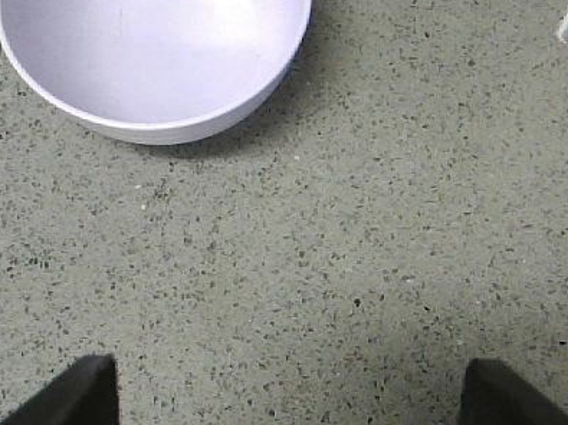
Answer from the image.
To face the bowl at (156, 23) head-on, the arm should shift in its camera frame up.
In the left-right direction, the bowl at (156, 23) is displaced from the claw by 6.4 cm left.
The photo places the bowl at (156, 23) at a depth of 35.0 cm.
